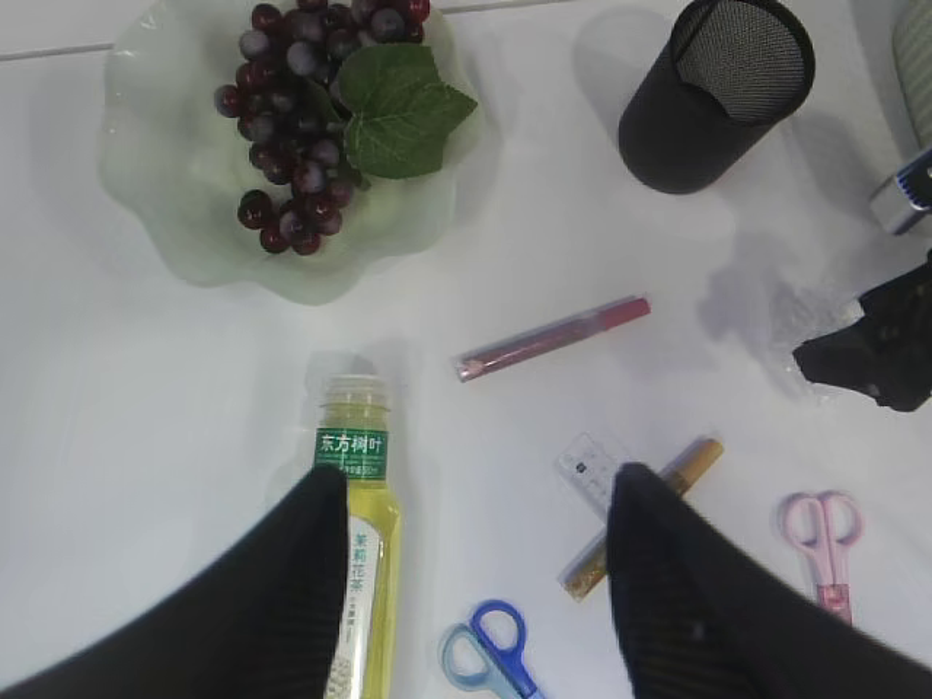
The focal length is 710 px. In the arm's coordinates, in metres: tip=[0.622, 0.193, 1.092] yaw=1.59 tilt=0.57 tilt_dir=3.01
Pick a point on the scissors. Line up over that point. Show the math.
Scissors: at (506, 677)
Going straight down, the gripper lands at: (422, 480)
Offset right in the image ≈ 0.051 m
Offset up in the image ≈ -0.111 m
Image right, in the arm's axes = (cos(yaw), sin(yaw)) = (cos(1.59), sin(1.59)) = (-0.019, 1.000)
Image up, in the arm's axes = (-sin(yaw), cos(yaw)) = (-1.000, -0.019)
Move = offset right × image right + offset up × image up = 0.051 × (-0.019, 1.000) + (-0.111) × (-1.000, -0.019) = (0.110, 0.053) m
Goal = tip + move = (0.622, 0.193) + (0.110, 0.053) = (0.732, 0.246) m
Distance to move = √(0.110² + 0.053²) = 0.122 m
Lined up before moving (within 0.02 m)? 0.122 ≥ 0.02, so no
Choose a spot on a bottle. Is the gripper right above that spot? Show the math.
Bottle: at (354, 428)
Going straight down, the gripper lands at: (422, 480)
Offset right in the image ≈ -0.038 m
Offset up in the image ≈ 0.028 m
Image right, in the arm's axes = (cos(yaw), sin(yaw)) = (cos(1.59), sin(1.59)) = (-0.019, 1.000)
Image up, in the arm's axes = (-sin(yaw), cos(yaw)) = (-1.000, -0.019)
Move = offset right × image right + offset up × image up = -0.038 × (-0.019, 1.000) + 0.028 × (-1.000, -0.019) = (-0.027, -0.039) m
Goal = tip + move = (0.622, 0.193) + (-0.027, -0.039) = (0.595, 0.154) m
Distance to move = √((-0.027)² + (-0.039)²) = 0.047 m
Lined up (within 0.02 m)? 0.047 ≥ 0.02, so no
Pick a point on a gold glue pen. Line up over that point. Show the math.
Gold glue pen: at (590, 567)
Going straight down, the gripper lands at: (422, 480)
Offset right in the image ≈ 0.102 m
Offset up in the image ≈ -0.050 m
Image right, in the arm's axes = (cos(yaw), sin(yaw)) = (cos(1.59), sin(1.59)) = (-0.019, 1.000)
Image up, in the arm's axes = (-sin(yaw), cos(yaw)) = (-1.000, -0.019)
Move = offset right × image right + offset up × image up = 0.102 × (-0.019, 1.000) + (-0.050) × (-1.000, -0.019) = (0.048, 0.103) m
Goal = tip + move = (0.622, 0.193) + (0.048, 0.103) = (0.670, 0.296) m
Distance to move = √(0.048² + 0.103²) = 0.114 m
Lined up before moving (within 0.02 m)? 0.114 ≥ 0.02, so no
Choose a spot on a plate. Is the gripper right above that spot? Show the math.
Plate: at (176, 166)
Going straight down, the gripper lands at: (422, 480)
Offset right in the image ≈ -0.155 m
Offset up in the image ≈ 0.191 m
Image right, in the arm's axes = (cos(yaw), sin(yaw)) = (cos(1.59), sin(1.59)) = (-0.019, 1.000)
Image up, in the arm's axes = (-sin(yaw), cos(yaw)) = (-1.000, -0.019)
Move = offset right × image right + offset up × image up = -0.155 × (-0.019, 1.000) + 0.191 × (-1.000, -0.019) = (-0.188, -0.159) m
Goal = tip + move = (0.622, 0.193) + (-0.188, -0.159) = (0.434, 0.034) m
Distance to move = √((-0.188)² + (-0.159)²) = 0.246 m
Lined up (within 0.02 m)? 0.246 ≥ 0.02, so no
